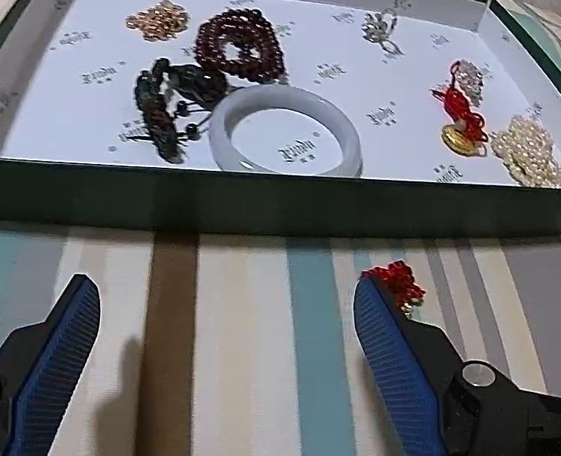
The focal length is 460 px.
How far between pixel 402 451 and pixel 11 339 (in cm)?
12.1

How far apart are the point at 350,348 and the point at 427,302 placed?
0.040 m

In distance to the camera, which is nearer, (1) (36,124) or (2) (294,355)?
(2) (294,355)

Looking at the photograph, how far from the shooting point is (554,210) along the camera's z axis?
0.620 ft

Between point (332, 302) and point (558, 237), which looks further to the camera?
point (558, 237)

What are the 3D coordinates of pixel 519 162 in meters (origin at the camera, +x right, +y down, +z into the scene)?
(0.131, -0.031, 0.228)

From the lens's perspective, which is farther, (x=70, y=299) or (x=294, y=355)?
(x=294, y=355)

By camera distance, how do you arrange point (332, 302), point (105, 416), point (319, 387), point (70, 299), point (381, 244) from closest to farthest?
point (70, 299), point (105, 416), point (319, 387), point (332, 302), point (381, 244)

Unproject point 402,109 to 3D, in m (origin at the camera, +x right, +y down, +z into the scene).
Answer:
(0.069, -0.064, 0.247)

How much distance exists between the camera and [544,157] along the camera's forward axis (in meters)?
0.224

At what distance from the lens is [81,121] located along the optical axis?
0.194m

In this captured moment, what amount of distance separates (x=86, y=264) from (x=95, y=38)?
150 mm

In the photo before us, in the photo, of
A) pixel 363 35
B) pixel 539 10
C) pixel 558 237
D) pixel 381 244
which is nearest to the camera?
pixel 381 244

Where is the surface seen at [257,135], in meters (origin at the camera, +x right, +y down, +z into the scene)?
(-0.010, -0.043, 0.212)

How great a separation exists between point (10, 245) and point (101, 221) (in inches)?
1.43

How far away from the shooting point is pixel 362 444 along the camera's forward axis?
0.451 ft

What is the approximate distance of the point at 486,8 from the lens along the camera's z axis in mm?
321

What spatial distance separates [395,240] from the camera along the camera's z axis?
19.0 centimetres

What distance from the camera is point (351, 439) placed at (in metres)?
0.138

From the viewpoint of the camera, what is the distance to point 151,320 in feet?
0.486

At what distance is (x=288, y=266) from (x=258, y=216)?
0.073 ft

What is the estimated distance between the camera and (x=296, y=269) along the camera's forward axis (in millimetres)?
172
